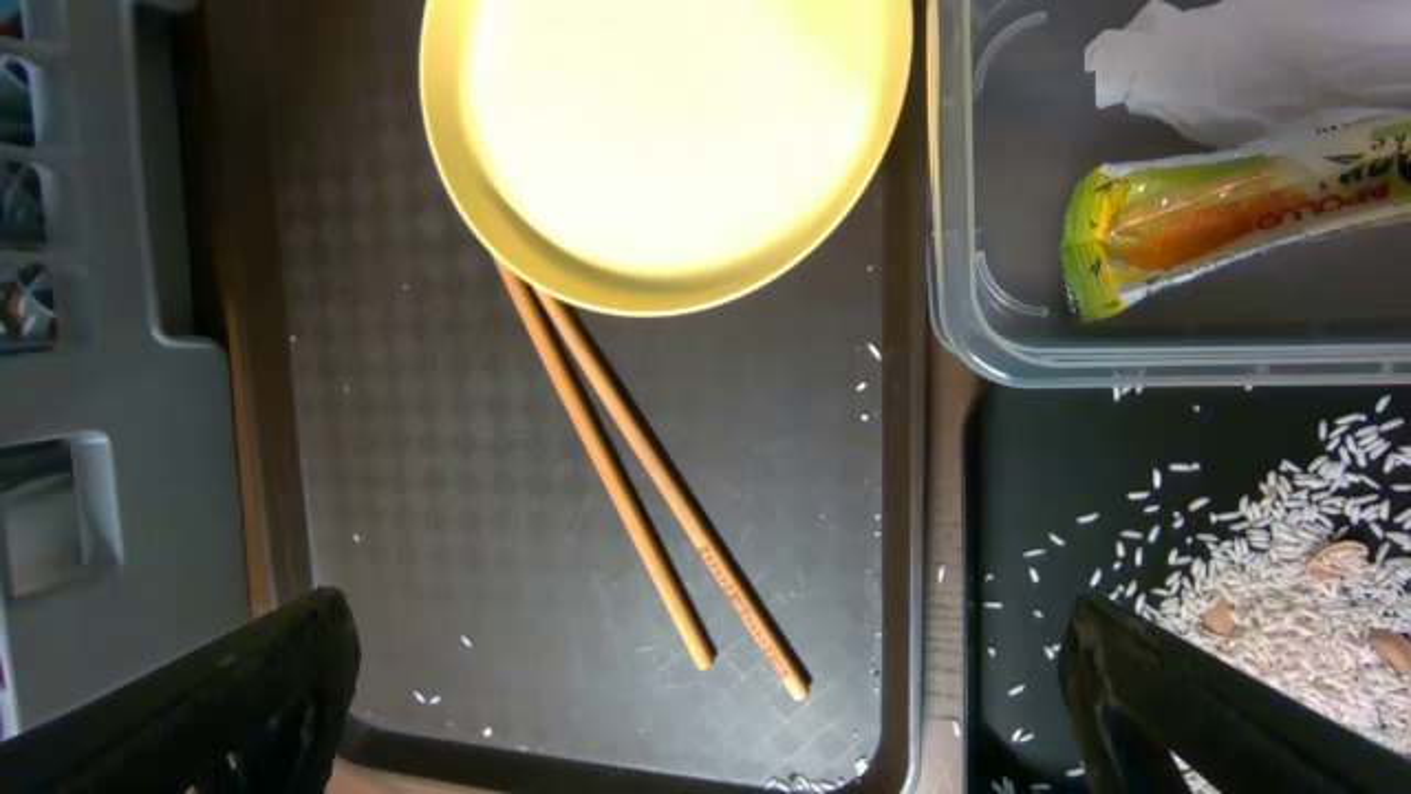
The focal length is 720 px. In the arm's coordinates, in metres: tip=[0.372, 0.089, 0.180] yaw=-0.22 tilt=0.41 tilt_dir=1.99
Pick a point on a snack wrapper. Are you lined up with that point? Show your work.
Snack wrapper: pixel (1173, 217)
Where the gripper would land: (824, 438)
Gap right in the image ≈ 0.107 m
Gap up in the image ≈ 0.078 m
Image right, in the arm's axes = (cos(yaw), sin(yaw)) = (cos(-0.22), sin(-0.22)) = (0.976, -0.218)
Image up, in the arm's axes = (-sin(yaw), cos(yaw)) = (0.218, 0.976)
Move = gap right × image right + gap up × image up = 0.107 × (0.976, -0.218) + 0.078 × (0.218, 0.976) = (0.121, 0.053) m
Target = tip + move = (0.372, 0.089) + (0.121, 0.053) = (0.493, 0.142) m
Distance to move = √(0.121² + 0.053²) = 0.132 m
Lined up (within 0.02 m)? 0.132 ≥ 0.02, so no
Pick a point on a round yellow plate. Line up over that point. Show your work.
Round yellow plate: pixel (658, 131)
Where the gripper would land: (824, 438)
Gap right in the image ≈ -0.067 m
Gap up in the image ≈ 0.117 m
Image right, in the arm's axes = (cos(yaw), sin(yaw)) = (cos(-0.22), sin(-0.22)) = (0.976, -0.218)
Image up, in the arm's axes = (-sin(yaw), cos(yaw)) = (0.218, 0.976)
Move = gap right × image right + gap up × image up = -0.067 × (0.976, -0.218) + 0.117 × (0.218, 0.976) = (-0.040, 0.129) m
Target = tip + move = (0.372, 0.089) + (-0.040, 0.129) = (0.332, 0.218) m
Distance to move = √((-0.040)² + 0.129²) = 0.135 m
Lined up to begin with (within 0.02 m)? 0.135 ≥ 0.02, so no
